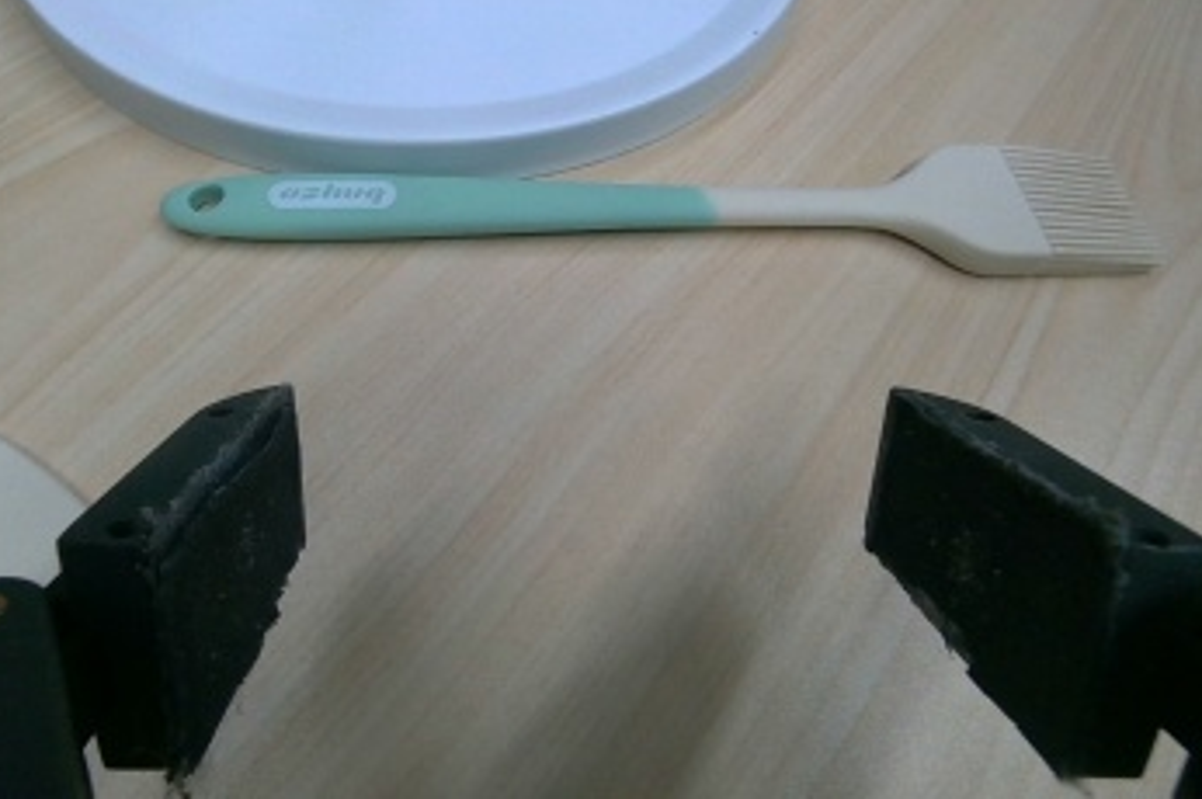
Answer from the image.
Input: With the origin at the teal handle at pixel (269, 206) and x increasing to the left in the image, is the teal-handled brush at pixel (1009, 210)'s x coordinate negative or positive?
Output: negative
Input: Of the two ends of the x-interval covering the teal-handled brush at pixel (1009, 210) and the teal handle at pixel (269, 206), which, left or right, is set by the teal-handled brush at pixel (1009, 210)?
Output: right
